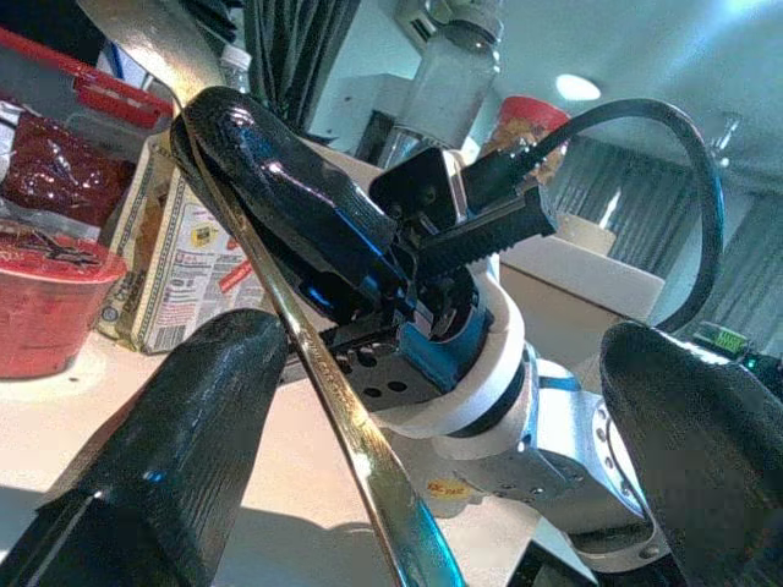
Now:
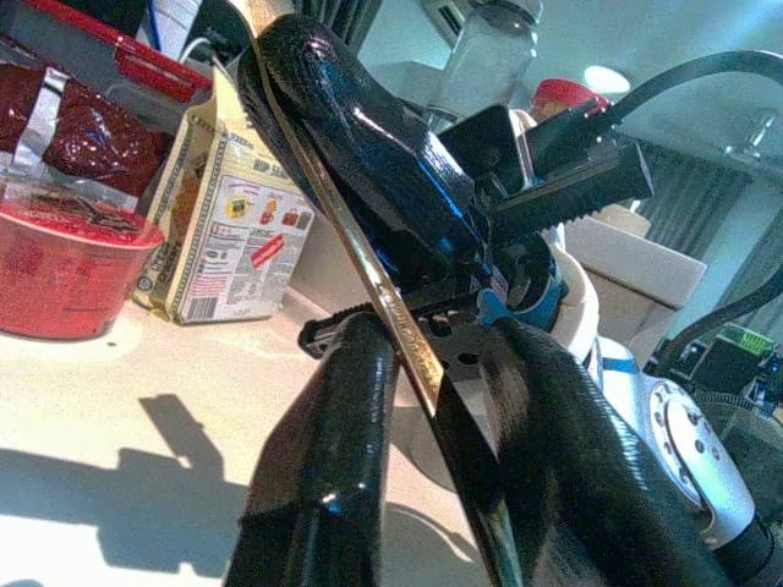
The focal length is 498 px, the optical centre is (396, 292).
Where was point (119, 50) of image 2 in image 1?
[77, 80]
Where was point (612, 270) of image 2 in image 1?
[577, 287]
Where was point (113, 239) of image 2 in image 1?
[70, 274]
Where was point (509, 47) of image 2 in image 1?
[472, 65]
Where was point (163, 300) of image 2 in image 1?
[129, 330]
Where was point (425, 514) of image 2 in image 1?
hidden
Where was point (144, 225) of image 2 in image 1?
[106, 256]
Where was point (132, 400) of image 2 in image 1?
hidden
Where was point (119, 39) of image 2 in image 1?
[77, 69]
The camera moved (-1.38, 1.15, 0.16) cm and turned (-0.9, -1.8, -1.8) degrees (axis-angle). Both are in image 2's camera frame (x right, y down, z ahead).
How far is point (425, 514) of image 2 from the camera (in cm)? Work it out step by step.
In image 1: hidden, so can't triangulate
Estimated depth ≈ 32.4 cm
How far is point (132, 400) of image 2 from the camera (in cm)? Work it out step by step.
In image 1: hidden, so can't triangulate
Estimated depth ≈ 30.2 cm
